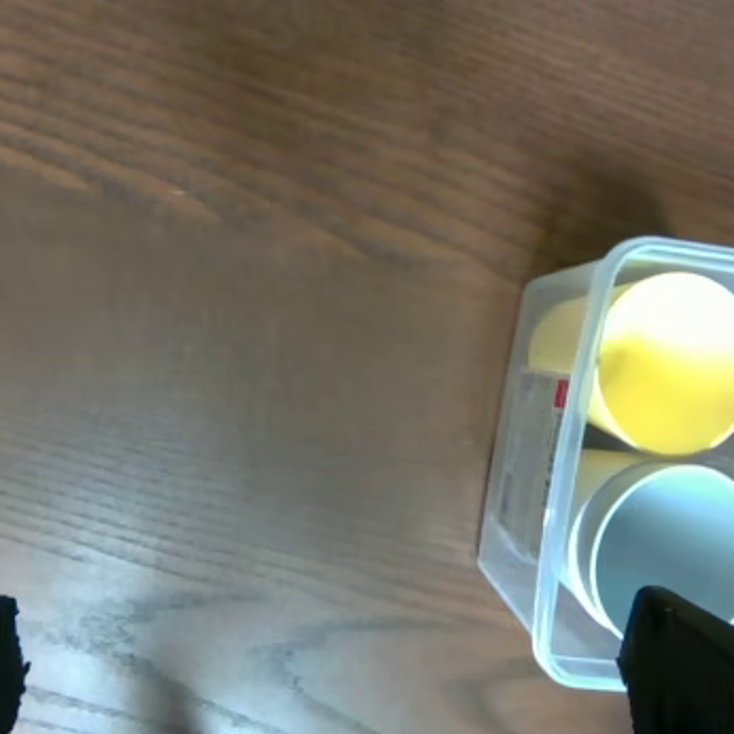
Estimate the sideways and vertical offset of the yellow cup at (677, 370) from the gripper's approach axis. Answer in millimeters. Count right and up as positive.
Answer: 169, -60
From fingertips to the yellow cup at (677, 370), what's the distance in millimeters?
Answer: 278
